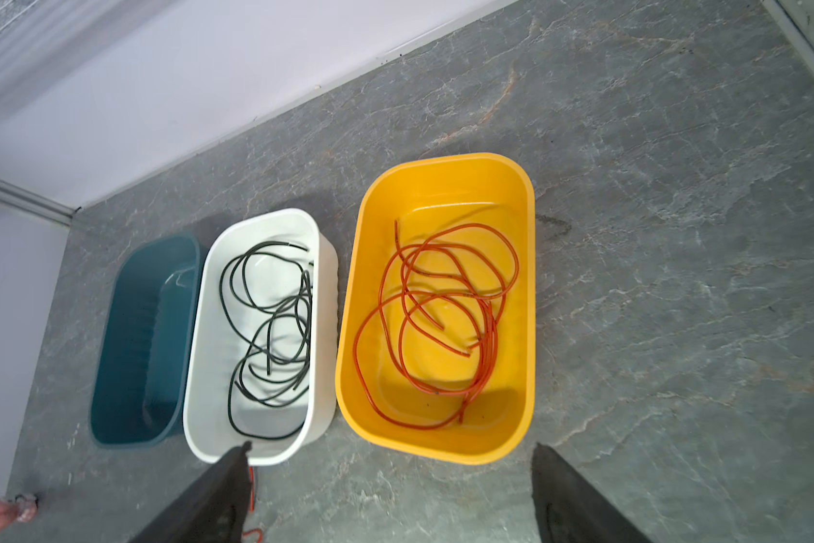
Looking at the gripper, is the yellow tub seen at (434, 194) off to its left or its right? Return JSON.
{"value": "right"}
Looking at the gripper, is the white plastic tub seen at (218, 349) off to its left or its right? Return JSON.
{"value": "left"}
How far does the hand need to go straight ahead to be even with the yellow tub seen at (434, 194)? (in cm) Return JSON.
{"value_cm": 29.1}
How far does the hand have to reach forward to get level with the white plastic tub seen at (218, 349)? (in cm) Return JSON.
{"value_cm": 25.1}
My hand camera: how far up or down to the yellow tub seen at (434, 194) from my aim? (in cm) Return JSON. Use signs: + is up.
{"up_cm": 0.6}
